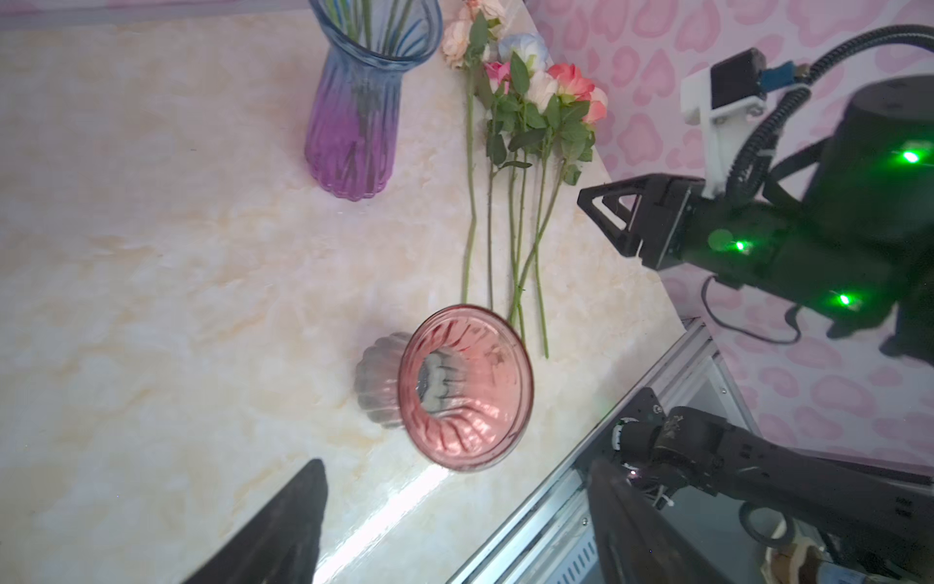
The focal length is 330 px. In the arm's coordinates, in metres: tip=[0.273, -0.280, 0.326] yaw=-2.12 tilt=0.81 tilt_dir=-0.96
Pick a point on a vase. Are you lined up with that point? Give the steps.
Vase: pixel (384, 35)
Going straight down, the gripper lands at: (343, 409)
Offset right in the picture ≈ -0.008 m (measured in the arm's xy plane; from this camera angle, the point appears right of the landing spot)
Offset up in the picture ≈ 0.292 m
Picture right, in the arm's axes = (cos(yaw), sin(yaw)) = (cos(-2.12), sin(-2.12)) = (-0.522, -0.853)
Picture up, in the arm's axes = (-sin(yaw), cos(yaw)) = (0.853, -0.522)
Move = offset right * picture right + offset up * picture up = -0.008 * (-0.522, -0.853) + 0.292 * (0.853, -0.522) = (0.253, -0.146) m
New position = tip + move = (0.273, -0.280) + (0.253, -0.146) = (0.526, -0.426) m
Distance to move = sqrt(0.253^2 + (-0.146)^2) = 0.292 m
Lined up (within 0.02 m)? 0.292 >= 0.02, so no
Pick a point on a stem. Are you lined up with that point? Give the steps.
Stem: pixel (468, 252)
Going straight down, the gripper lands at: (343, 409)
Offset right in the picture ≈ 0.159 m
Offset up in the picture ≈ 0.200 m
Picture right, in the arm's axes = (cos(yaw), sin(yaw)) = (cos(-2.12), sin(-2.12)) = (-0.522, -0.853)
Picture up, in the arm's axes = (-sin(yaw), cos(yaw)) = (0.853, -0.522)
Move = offset right * picture right + offset up * picture up = 0.159 * (-0.522, -0.853) + 0.200 * (0.853, -0.522) = (0.088, -0.240) m
New position = tip + move = (0.273, -0.280) + (0.088, -0.240) = (0.361, -0.520) m
Distance to move = sqrt(0.088^2 + (-0.240)^2) = 0.256 m
Lined up (within 0.02 m)? 0.256 >= 0.02, so no
